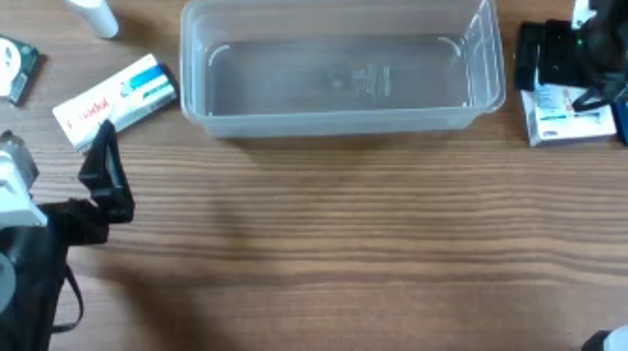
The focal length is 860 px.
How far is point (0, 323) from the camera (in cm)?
58.8
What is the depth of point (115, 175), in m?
0.743
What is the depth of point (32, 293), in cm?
62.7
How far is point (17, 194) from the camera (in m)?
0.698
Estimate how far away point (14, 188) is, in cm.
70.1
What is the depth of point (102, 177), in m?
0.688
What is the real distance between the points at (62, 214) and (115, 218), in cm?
6.0
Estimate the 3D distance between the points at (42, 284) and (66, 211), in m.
0.059
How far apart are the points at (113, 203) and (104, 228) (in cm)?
2.8
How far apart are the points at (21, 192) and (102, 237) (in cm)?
7.6
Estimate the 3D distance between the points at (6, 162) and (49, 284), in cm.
14.7
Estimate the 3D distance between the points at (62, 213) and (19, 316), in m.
0.098
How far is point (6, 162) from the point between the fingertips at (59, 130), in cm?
5.6
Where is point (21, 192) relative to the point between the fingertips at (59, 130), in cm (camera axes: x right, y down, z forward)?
-1.2, 4.7, -6.8
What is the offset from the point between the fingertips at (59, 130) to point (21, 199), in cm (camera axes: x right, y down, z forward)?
-1.1, 5.3, -7.0
